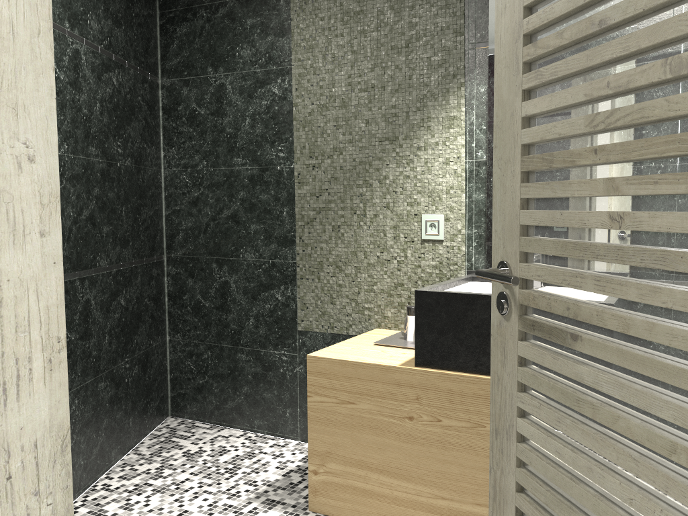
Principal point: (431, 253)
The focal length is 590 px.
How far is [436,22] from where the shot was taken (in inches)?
117

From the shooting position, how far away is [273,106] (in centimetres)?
340

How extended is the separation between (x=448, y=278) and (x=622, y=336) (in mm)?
1895

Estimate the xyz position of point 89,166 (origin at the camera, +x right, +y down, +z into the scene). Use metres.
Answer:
(-1.69, -0.43, 2.90)

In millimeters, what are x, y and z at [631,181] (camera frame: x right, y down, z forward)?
(371, -135, 1092)

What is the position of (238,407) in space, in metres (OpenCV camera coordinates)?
(-1.21, 0.96, 3.66)

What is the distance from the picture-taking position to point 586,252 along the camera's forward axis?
1217 mm

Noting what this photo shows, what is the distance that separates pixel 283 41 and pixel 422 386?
214 cm

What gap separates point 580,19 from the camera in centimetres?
125

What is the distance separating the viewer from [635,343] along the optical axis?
3.68ft

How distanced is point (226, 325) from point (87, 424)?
3.16 ft

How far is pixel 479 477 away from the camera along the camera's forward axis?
234cm

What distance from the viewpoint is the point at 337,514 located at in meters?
2.63

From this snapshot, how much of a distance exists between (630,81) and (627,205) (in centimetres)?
23

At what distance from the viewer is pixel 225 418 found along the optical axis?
3.71m

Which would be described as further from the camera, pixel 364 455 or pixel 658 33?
pixel 364 455

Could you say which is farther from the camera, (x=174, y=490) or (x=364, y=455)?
(x=174, y=490)

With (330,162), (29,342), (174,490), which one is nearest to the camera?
(29,342)

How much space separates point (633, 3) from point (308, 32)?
8.39 ft

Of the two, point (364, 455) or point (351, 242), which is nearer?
point (364, 455)

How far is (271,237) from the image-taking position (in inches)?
137

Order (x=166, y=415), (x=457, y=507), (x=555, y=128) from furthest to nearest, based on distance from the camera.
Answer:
(x=166, y=415)
(x=457, y=507)
(x=555, y=128)

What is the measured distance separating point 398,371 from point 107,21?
2.40m
